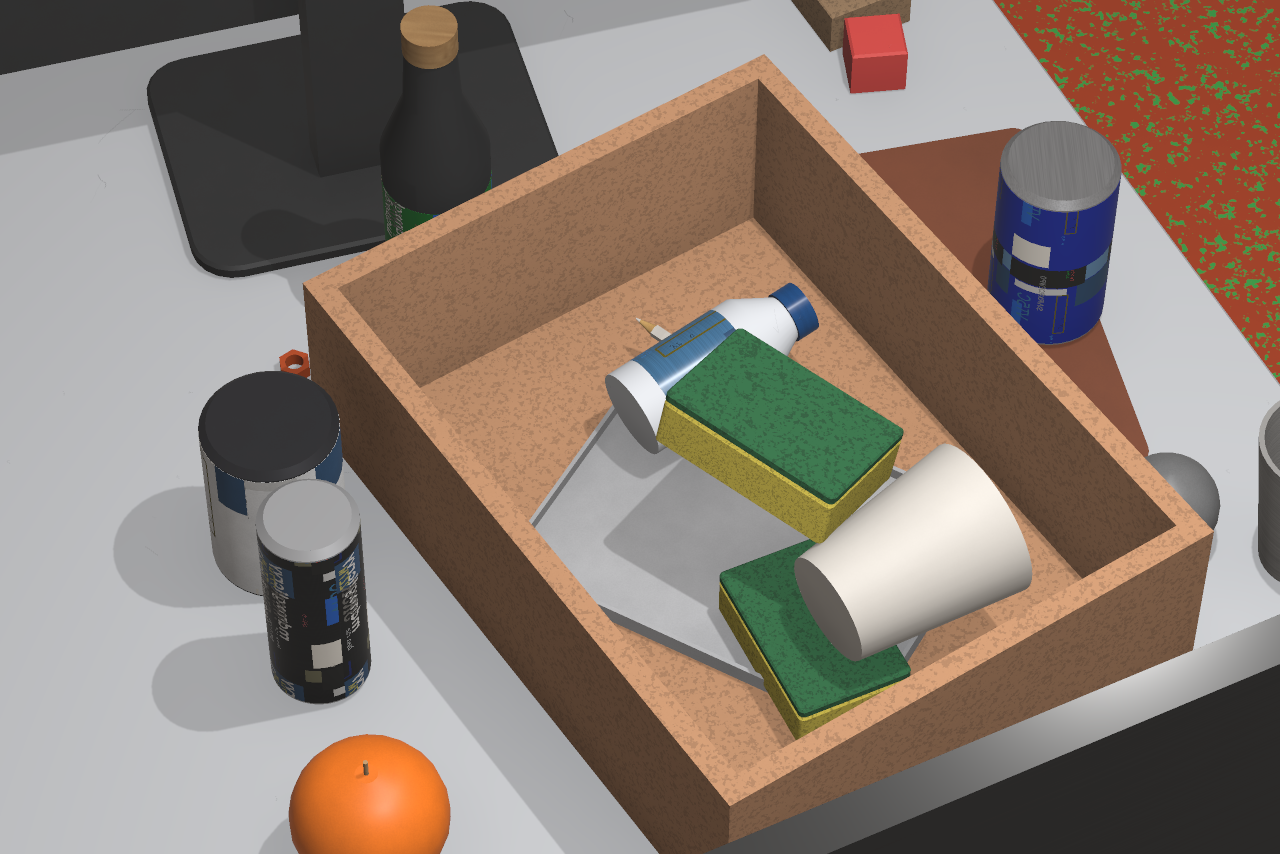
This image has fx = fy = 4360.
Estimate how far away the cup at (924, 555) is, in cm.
229.7
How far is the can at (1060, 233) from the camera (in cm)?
240.2
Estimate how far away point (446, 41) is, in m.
2.28
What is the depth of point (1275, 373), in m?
3.25
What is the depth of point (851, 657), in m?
2.26
